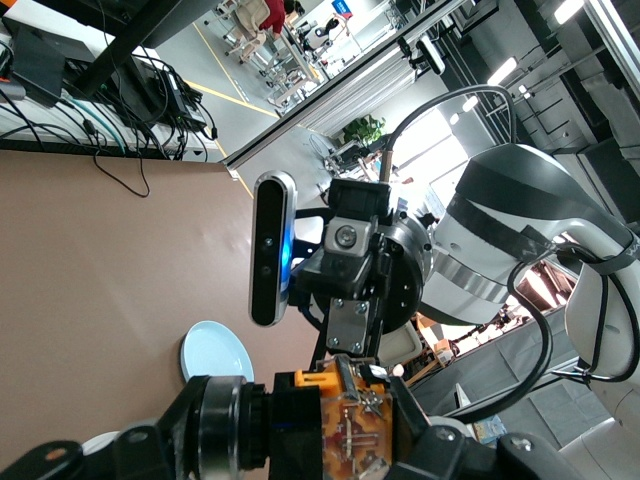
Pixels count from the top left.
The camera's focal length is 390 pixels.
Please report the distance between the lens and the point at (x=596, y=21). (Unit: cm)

Roughly 111 cm.

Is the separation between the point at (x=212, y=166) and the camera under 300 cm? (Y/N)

Y.

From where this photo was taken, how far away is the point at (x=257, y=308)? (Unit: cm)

Roughly 25 cm.

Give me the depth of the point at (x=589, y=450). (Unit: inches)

Roughly 25 in.

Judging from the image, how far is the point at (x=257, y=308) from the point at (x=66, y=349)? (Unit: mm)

Roughly 446 mm.

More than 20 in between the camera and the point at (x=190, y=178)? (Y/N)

Y.

